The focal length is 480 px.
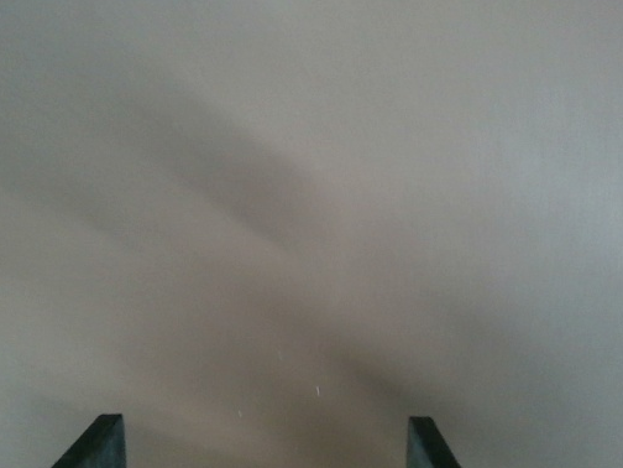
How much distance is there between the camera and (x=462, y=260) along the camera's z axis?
0.28m

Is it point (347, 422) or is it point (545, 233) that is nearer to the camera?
point (545, 233)

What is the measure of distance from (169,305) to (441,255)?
172 mm

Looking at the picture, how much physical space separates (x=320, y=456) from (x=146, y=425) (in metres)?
0.13

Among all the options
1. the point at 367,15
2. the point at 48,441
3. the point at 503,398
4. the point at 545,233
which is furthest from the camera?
the point at 48,441

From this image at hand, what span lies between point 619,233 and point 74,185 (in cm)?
31.5

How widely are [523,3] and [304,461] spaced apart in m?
0.31

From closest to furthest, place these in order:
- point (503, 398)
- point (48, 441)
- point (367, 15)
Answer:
point (367, 15) → point (503, 398) → point (48, 441)

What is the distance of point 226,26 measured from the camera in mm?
253

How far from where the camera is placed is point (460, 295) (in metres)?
0.29

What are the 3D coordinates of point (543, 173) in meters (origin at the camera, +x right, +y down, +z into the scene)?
(0.124, -0.032, 0.262)

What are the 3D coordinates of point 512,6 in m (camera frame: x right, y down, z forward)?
(0.097, -0.109, 0.240)

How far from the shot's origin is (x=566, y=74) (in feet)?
0.81

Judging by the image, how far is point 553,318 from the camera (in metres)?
0.29

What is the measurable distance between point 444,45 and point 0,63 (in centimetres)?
24.2

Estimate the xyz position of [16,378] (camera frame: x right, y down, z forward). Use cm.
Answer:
(-21.4, 10.5, 33.3)

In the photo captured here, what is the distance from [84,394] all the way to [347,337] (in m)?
0.20

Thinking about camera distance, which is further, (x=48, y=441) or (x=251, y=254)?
(x=48, y=441)

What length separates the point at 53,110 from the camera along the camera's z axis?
0.27 metres

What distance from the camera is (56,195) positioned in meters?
0.29

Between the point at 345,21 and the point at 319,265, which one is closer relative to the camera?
the point at 345,21

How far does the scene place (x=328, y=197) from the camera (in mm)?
275

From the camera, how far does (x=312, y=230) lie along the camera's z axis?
282 millimetres
